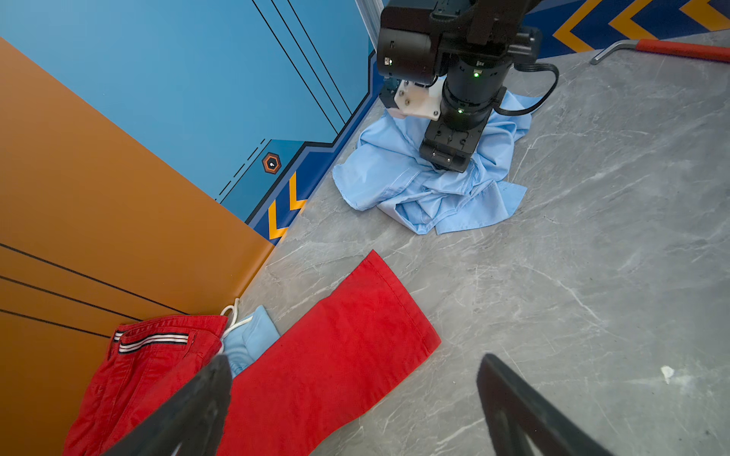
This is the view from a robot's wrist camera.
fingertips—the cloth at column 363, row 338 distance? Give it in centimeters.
29.2 centimeters.
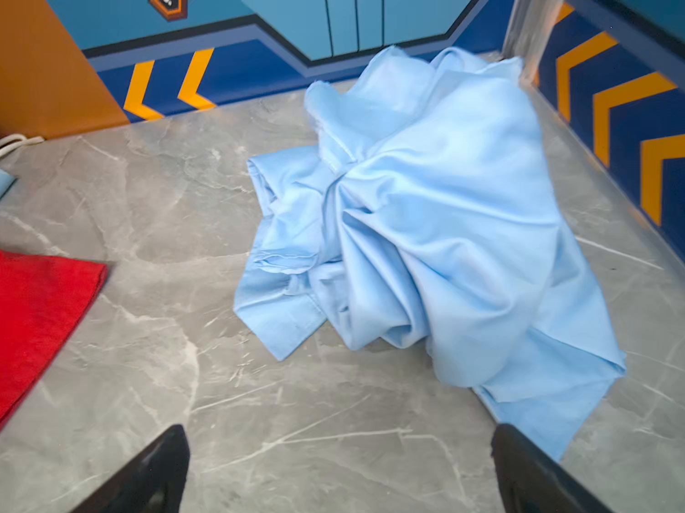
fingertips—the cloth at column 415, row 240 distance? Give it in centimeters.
11.4 centimeters.
